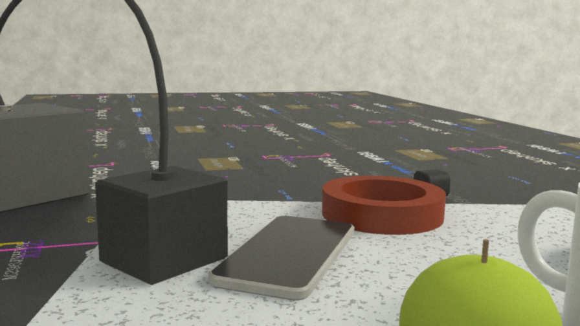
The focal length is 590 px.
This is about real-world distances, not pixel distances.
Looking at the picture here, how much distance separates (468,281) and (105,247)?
0.257 metres

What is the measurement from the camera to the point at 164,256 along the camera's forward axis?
380 millimetres

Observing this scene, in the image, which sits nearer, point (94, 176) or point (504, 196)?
point (504, 196)

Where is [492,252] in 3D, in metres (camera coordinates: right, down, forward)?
(0.154, 0.068, 0.447)

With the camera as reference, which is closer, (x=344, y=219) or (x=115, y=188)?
(x=115, y=188)

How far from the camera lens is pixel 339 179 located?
1.858ft

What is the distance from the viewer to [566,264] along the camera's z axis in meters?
0.426

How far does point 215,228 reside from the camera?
0.411 metres

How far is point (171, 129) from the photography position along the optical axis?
1.006 metres

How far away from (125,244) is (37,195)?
7.98 inches

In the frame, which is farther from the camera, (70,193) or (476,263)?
(70,193)

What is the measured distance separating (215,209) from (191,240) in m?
0.028

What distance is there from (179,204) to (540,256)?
0.740 feet

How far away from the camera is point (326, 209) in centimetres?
51.8

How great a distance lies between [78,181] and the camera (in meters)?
0.574

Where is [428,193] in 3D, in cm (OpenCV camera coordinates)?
(12.2, 2.7, 52.0)

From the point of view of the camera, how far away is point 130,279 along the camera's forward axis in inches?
15.23
